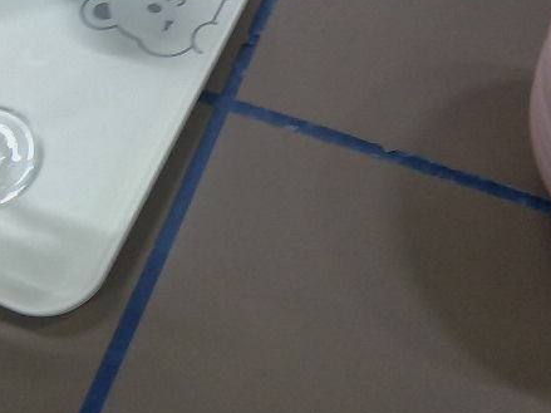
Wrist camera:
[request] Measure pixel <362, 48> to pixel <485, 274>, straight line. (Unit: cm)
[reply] 16.3 cm
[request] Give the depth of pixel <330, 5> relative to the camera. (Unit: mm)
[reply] 399 mm
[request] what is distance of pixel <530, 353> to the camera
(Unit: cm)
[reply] 31.0 cm
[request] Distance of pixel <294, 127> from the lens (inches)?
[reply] 14.0 in
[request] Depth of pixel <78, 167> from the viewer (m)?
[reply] 0.332 m
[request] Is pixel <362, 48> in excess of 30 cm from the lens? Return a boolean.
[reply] True
